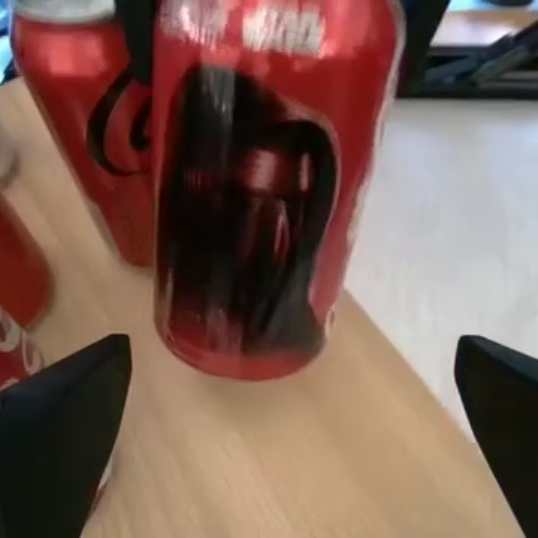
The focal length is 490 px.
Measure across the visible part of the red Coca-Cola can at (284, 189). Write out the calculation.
True span: about 5.6 cm
Endpoints: (159, 189), (363, 189)
Apparent span = 363 - 159 = 204 px
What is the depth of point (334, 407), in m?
0.19
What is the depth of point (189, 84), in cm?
11.2
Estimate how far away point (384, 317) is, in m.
0.37
